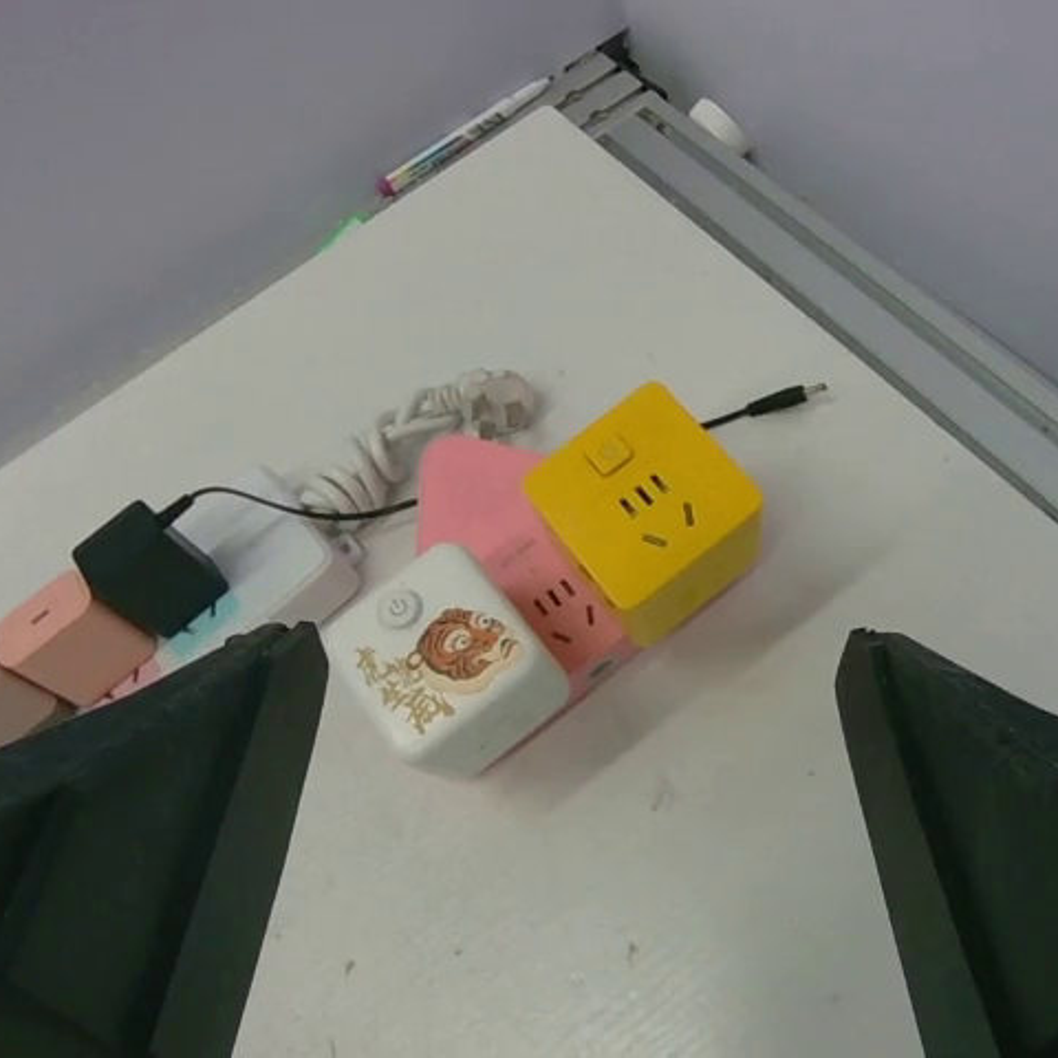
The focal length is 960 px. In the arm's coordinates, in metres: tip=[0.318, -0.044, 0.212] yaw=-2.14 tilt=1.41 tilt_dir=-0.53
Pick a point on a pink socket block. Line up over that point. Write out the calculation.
Pink socket block: pixel (477, 512)
Going straight down, the gripper lands at: (753, 886)
Offset right in the image: about -0.093 m
Offset up in the image: about 0.139 m
Image right, in the arm's axes = (cos(yaw), sin(yaw)) = (cos(-2.14), sin(-2.14)) = (-0.539, -0.842)
Image up, in the arm's axes = (-sin(yaw), cos(yaw)) = (0.842, -0.539)
Move = offset right * image right + offset up * image up = -0.093 * (-0.539, -0.842) + 0.139 * (0.842, -0.539) = (0.167, 0.003) m
Target = tip + move = (0.318, -0.044) + (0.167, 0.003) = (0.485, -0.041) m
Distance to move = sqrt(0.167^2 + 0.003^2) = 0.167 m
Lined up already (within 0.02 m)? 0.167 >= 0.02, so no
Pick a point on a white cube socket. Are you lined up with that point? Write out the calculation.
White cube socket: pixel (444, 666)
Going straight down, the gripper lands at: (753, 886)
Offset right in the image: about -0.080 m
Offset up in the image: about 0.054 m
Image right, in the arm's axes = (cos(yaw), sin(yaw)) = (cos(-2.14), sin(-2.14)) = (-0.539, -0.842)
Image up, in the arm's axes = (-sin(yaw), cos(yaw)) = (0.842, -0.539)
Move = offset right * image right + offset up * image up = -0.080 * (-0.539, -0.842) + 0.054 * (0.842, -0.539) = (0.089, 0.038) m
Target = tip + move = (0.318, -0.044) + (0.089, 0.038) = (0.407, -0.006) m
Distance to move = sqrt(0.089^2 + 0.038^2) = 0.097 m
Lined up (within 0.02 m)? 0.097 >= 0.02, so no
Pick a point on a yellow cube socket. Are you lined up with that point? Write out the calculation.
Yellow cube socket: pixel (646, 497)
Going straight down, the gripper lands at: (753, 886)
Offset right in the image: about -0.014 m
Offset up in the image: about 0.105 m
Image right, in the arm's axes = (cos(yaw), sin(yaw)) = (cos(-2.14), sin(-2.14)) = (-0.539, -0.842)
Image up, in the arm's axes = (-sin(yaw), cos(yaw)) = (0.842, -0.539)
Move = offset right * image right + offset up * image up = -0.014 * (-0.539, -0.842) + 0.105 * (0.842, -0.539) = (0.096, -0.045) m
Target = tip + move = (0.318, -0.044) + (0.096, -0.045) = (0.414, -0.089) m
Distance to move = sqrt(0.096^2 + (-0.045)^2) = 0.106 m
Lined up (within 0.02 m)? 0.106 >= 0.02, so no
